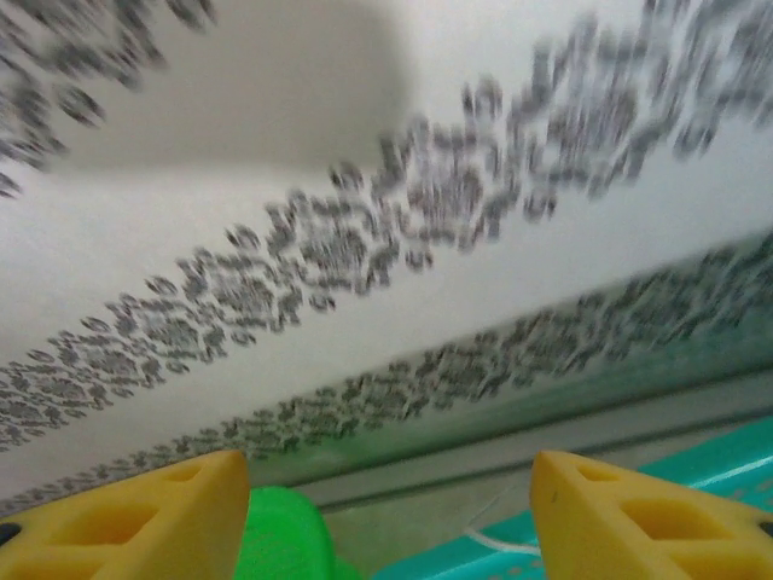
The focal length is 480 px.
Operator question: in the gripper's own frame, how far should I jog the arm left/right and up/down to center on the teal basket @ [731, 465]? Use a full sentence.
The in-plane displacement from the gripper axis to the teal basket @ [731, 465] amounts to 0.125 meters right and 0.058 meters down.
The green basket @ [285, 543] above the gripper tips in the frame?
No.
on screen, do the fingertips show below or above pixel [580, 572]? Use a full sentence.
In the photo, the fingertips are above pixel [580, 572].
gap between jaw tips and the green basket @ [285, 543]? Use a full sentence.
The distance from the fingertips to the green basket @ [285, 543] is 0.243 meters.
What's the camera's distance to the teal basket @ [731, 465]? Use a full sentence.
The teal basket @ [731, 465] sits 0.171 meters from the camera.
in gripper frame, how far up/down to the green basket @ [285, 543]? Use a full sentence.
The up/down offset of the green basket @ [285, 543] from the tool axis, in the tool frame, is 0.196 meters down.
